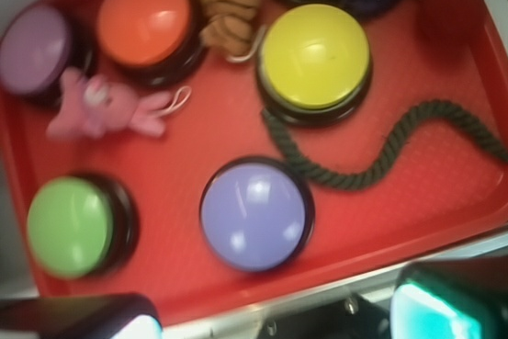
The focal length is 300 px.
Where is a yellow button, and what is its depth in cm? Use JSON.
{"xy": [316, 56], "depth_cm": 20.4}
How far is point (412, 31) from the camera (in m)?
0.232
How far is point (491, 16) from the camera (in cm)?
21.6
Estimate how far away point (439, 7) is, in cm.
20.9
